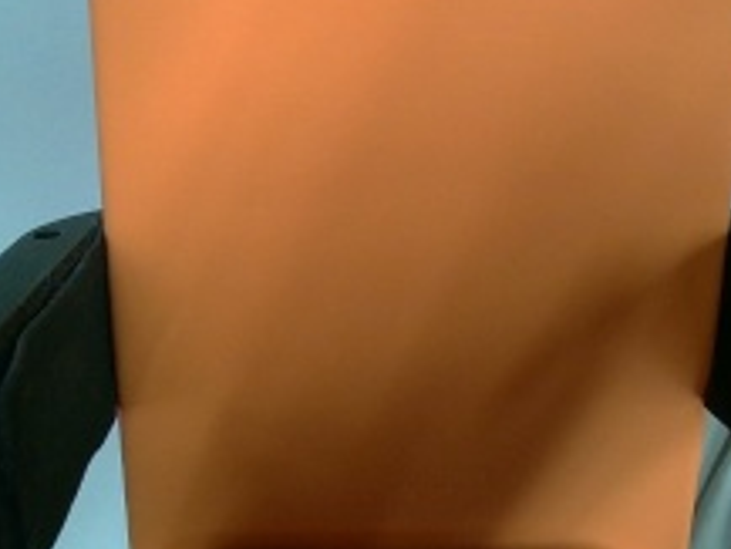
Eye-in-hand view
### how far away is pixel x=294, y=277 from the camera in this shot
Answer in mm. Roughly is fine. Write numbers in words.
eighty-one millimetres

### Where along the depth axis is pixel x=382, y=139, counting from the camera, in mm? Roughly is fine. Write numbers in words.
seventy-seven millimetres

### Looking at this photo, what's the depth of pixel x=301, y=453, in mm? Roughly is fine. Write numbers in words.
eighty-seven millimetres

